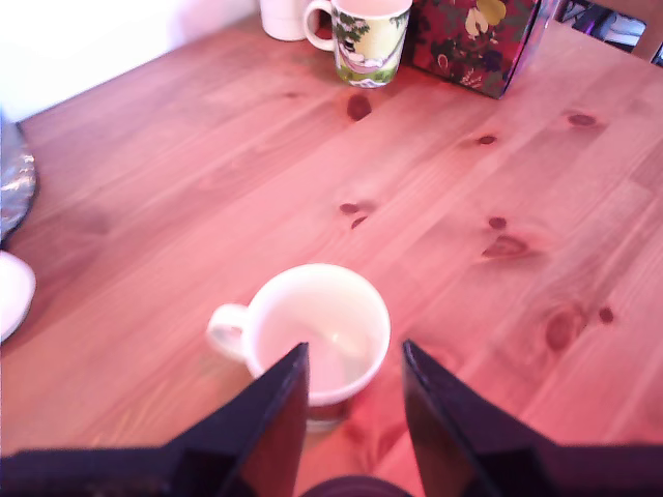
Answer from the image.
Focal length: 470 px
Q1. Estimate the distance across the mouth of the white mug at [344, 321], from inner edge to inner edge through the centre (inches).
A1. 2.9in

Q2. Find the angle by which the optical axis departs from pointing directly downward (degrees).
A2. 35 degrees

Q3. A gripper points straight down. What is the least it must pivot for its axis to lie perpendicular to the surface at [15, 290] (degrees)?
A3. 68 degrees

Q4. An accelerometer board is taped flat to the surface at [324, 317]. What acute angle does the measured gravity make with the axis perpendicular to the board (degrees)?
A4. 89 degrees

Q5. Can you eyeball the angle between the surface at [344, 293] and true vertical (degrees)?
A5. 10 degrees

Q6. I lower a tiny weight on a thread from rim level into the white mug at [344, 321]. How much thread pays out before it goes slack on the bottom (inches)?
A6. 3.0in

